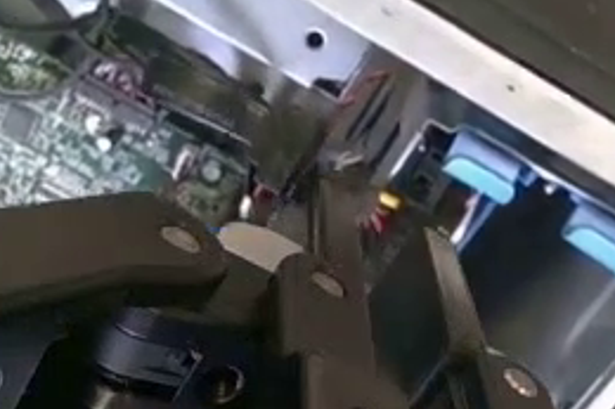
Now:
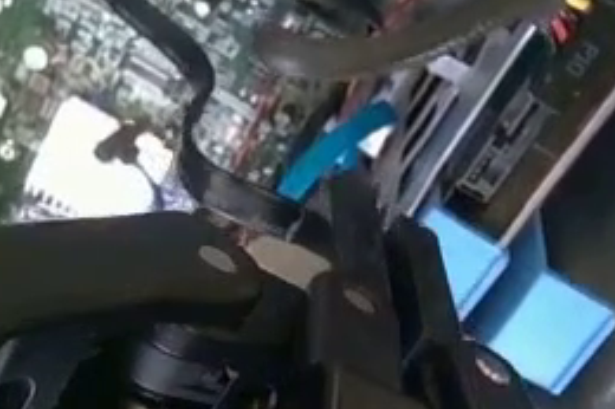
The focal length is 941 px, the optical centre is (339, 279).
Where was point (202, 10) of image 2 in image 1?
[105, 144]
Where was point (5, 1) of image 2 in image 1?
out of view
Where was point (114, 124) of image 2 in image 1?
hidden
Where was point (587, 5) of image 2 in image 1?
[397, 204]
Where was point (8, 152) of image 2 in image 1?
out of view
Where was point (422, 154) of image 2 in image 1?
hidden
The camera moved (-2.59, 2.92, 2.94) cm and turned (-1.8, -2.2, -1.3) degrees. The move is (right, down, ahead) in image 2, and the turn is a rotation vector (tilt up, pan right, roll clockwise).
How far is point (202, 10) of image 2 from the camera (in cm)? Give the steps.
Same point in image 1: (105, 144)
Lens distortion: small
Corrected for the turn = (105, 144) rotated by (1.8, 2.2, 1.3) degrees = (145, 110)
Shift in y = 110 - 10 = 100 px
Pixels from centre = 110 - 279 = -169 px
Depth = (focal length * move down - pixels from centre * move ahead) / shift = (941 * 2.92 - (-169) * 2.94) / 100 = (2747.72 - (-496.86)) / 100 = 3244.58 / 100 = 32.4 cm
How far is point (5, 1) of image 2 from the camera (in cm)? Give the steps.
Same point in image 1: out of view, so can't triangulate
Depth ~ 33.3 cm
